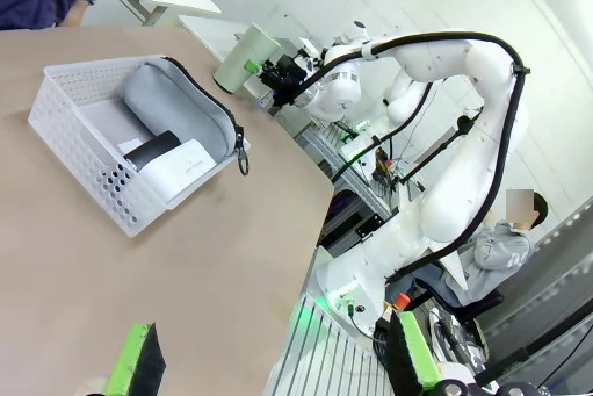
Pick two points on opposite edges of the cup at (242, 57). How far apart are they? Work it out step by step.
Actual size ≈ 7.6 cm
Opposite edges: (233, 48), (256, 71)
Apparent size = √((256 − 233)² + (71 − 48)²) = 33 px
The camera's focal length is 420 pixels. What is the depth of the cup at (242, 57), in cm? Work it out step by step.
Distance = focal length × actual size / apparent size = 420 × 7.6 / 33 = 96.7 cm
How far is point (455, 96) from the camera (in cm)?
256.9
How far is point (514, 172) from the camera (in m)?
2.622
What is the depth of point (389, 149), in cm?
231.5
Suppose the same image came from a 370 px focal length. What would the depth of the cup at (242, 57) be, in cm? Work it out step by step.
Distance = focal length × actual size / apparent size = 370 × 7.6 / 33 = 85.2 cm
